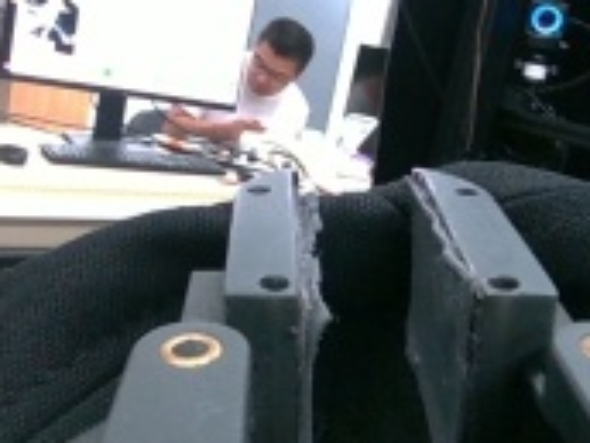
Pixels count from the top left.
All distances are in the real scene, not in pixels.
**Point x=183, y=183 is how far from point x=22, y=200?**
Best guess: 1.4 feet.

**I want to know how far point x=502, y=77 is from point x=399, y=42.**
Best guess: 0.8 feet.

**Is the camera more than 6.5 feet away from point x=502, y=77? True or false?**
false

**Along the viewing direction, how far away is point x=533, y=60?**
About 5.1 feet.

